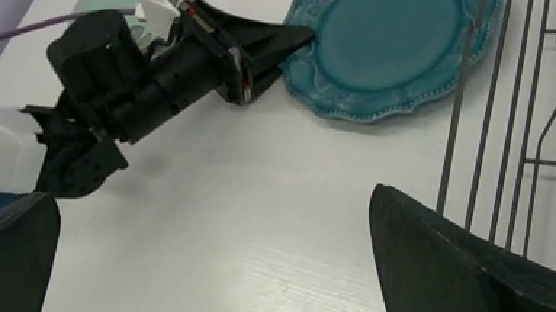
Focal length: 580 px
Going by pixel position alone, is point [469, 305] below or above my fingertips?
Below
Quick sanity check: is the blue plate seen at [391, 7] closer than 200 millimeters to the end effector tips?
No
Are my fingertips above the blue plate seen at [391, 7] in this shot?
No
